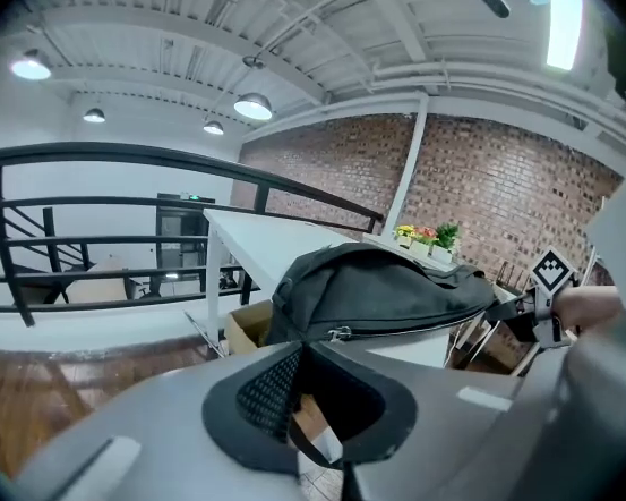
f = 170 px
- Estimate the true distance between the surface at column 169, row 135 and the surface at column 356, row 147.
- 514 centimeters
- What distance is the surface at column 356, row 147 from the camera at?
- 232 centimeters
- Depth estimate for the surface at column 273, row 111, please.
- 376 centimeters
- What's the z-distance of the surface at column 328, row 125 from the camera?
- 266 centimeters
